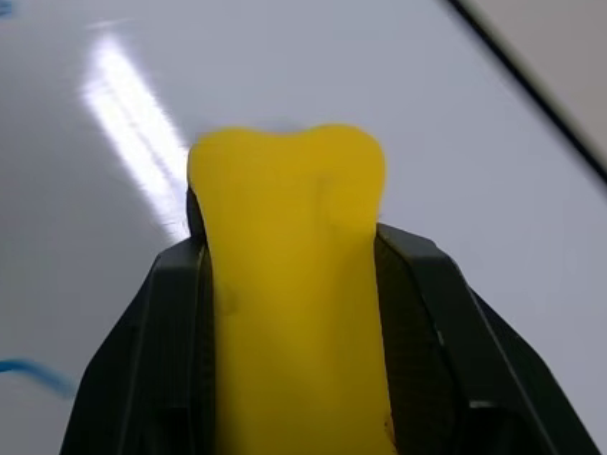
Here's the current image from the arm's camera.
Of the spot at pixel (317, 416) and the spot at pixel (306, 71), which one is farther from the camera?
The spot at pixel (306, 71)

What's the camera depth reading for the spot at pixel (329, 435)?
~80 millimetres

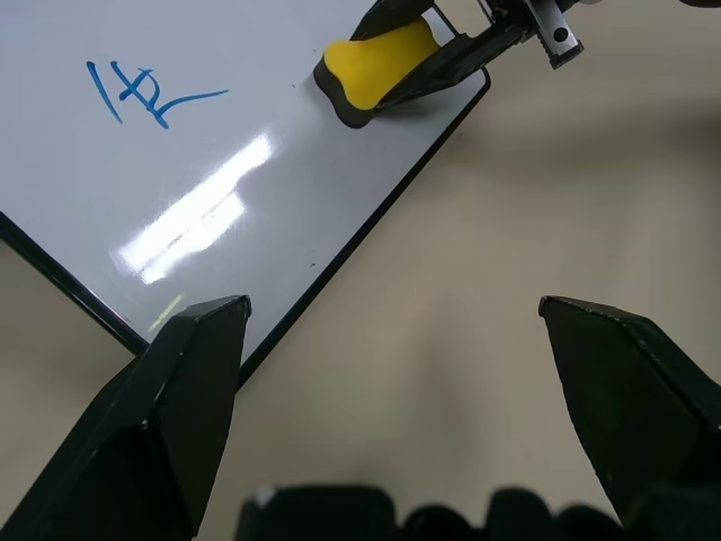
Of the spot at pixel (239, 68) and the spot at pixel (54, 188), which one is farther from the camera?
The spot at pixel (239, 68)

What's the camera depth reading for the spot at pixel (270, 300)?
~165 millimetres

